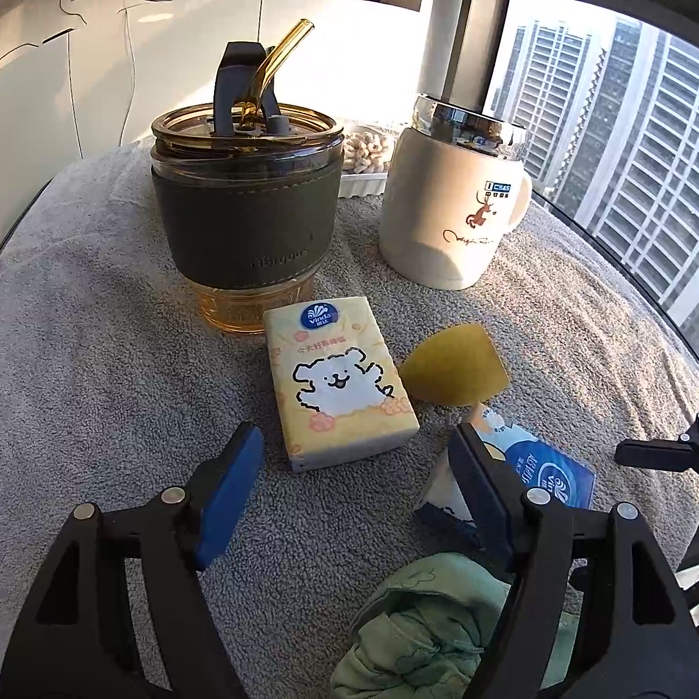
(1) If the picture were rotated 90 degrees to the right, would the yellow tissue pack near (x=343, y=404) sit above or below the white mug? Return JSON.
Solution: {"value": "above"}
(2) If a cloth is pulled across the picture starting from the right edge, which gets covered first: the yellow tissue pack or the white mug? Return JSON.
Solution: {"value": "the white mug"}
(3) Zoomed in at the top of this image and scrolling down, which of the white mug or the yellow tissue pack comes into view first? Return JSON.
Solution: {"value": "the white mug"}
